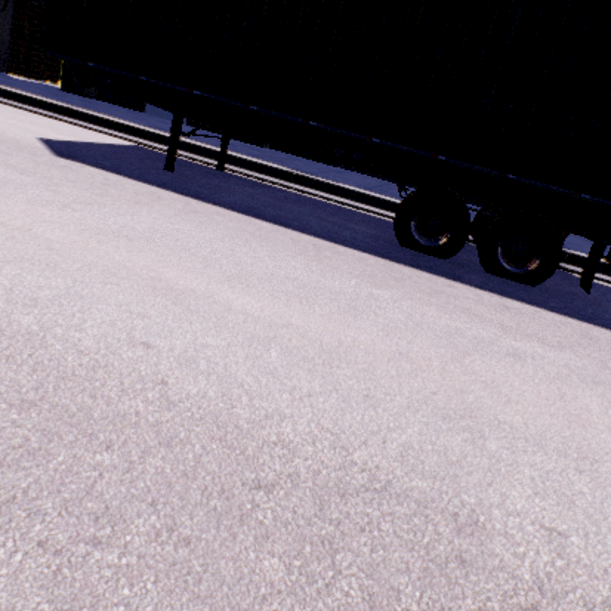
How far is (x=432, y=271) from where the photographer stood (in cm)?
503

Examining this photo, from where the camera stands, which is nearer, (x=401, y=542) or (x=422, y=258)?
(x=401, y=542)

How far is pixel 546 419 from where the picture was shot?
2.49 m

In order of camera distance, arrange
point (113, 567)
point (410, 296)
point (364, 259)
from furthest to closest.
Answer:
1. point (364, 259)
2. point (410, 296)
3. point (113, 567)

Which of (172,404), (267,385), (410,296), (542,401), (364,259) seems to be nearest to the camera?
(172,404)

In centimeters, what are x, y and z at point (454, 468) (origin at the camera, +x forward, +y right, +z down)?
(193, 60, 63)

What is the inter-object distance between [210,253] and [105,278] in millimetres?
1035

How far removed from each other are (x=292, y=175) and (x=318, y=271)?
5.16 metres

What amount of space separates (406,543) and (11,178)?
4.55 meters

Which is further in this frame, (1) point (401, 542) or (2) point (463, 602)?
(1) point (401, 542)

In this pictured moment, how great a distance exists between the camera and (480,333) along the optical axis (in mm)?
3508

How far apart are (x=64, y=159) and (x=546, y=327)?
5.73 m

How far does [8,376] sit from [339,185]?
23.8 feet

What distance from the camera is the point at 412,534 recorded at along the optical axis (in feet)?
5.16

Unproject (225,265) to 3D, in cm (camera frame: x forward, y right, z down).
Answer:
(356, -59, -31)

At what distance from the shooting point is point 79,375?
1932 mm

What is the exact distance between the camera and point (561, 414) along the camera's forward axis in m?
2.58

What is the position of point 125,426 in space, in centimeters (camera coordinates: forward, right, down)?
(173, -61, 40)

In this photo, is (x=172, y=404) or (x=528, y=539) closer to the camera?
(x=528, y=539)

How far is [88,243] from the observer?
3.29 m

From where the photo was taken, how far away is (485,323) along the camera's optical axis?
3.78 m

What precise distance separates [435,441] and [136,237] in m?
2.67

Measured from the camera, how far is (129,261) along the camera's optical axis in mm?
3171
